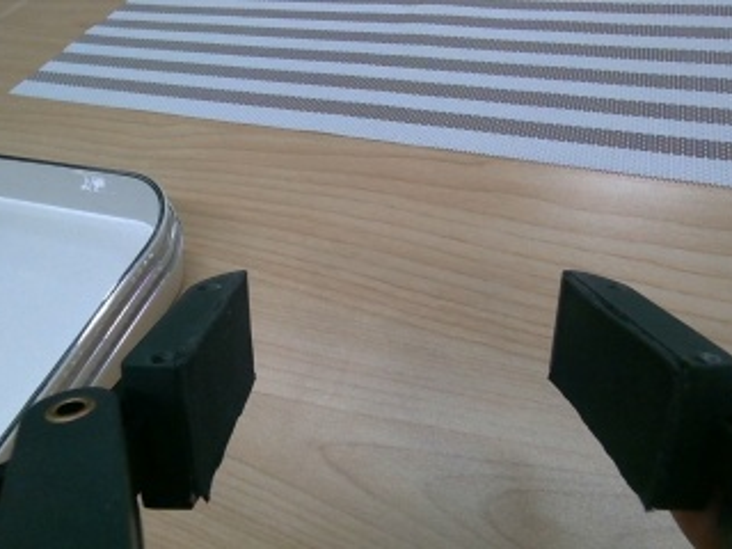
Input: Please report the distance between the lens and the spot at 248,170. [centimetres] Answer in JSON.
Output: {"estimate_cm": 22.2}
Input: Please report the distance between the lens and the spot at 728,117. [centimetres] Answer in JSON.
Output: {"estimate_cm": 20.2}
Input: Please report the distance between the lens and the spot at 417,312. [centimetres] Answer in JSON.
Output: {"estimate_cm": 16.5}
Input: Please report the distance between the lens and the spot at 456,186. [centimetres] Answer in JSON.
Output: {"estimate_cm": 19.8}
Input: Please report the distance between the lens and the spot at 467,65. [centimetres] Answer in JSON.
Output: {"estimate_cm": 25.0}
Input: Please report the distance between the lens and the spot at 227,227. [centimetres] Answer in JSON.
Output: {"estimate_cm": 20.1}
